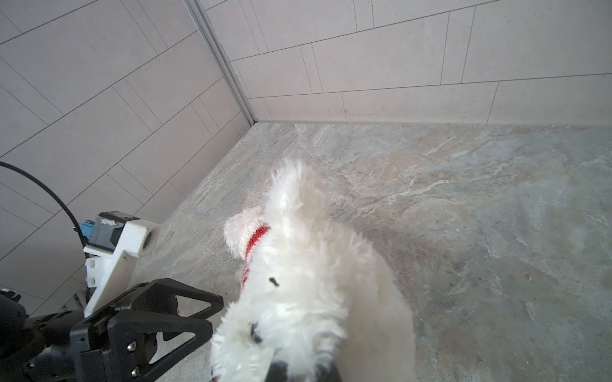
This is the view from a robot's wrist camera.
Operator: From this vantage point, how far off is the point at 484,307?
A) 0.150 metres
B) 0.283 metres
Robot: B
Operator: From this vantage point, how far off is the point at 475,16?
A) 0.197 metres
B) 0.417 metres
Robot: B
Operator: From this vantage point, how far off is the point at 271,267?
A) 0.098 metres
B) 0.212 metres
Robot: A
